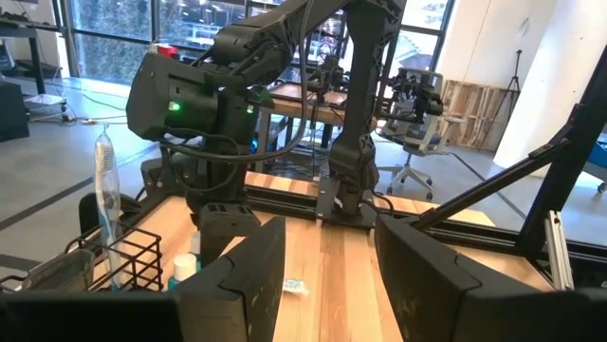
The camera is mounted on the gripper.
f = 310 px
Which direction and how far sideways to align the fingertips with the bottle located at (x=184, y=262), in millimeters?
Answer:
left: 137
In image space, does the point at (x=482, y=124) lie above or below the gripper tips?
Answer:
above
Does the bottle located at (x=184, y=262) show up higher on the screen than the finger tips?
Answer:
no
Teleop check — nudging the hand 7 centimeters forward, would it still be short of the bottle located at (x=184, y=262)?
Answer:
yes
